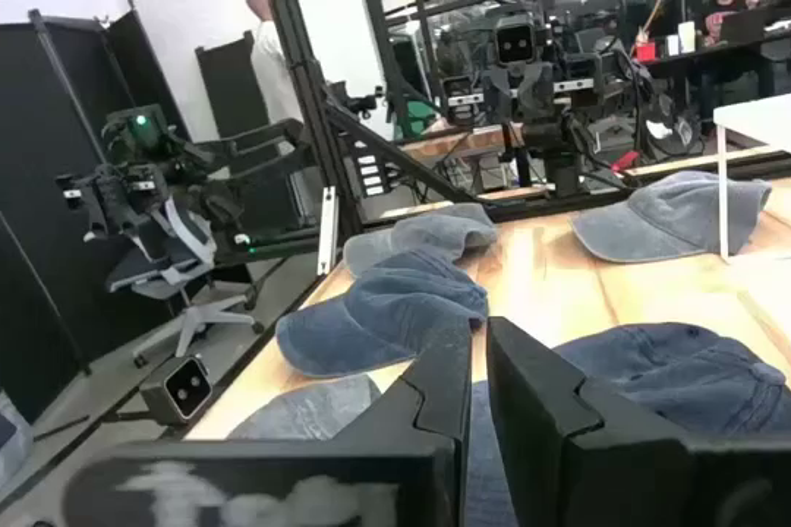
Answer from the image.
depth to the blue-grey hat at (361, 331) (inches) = 18.3
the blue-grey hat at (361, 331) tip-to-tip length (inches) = 8.1
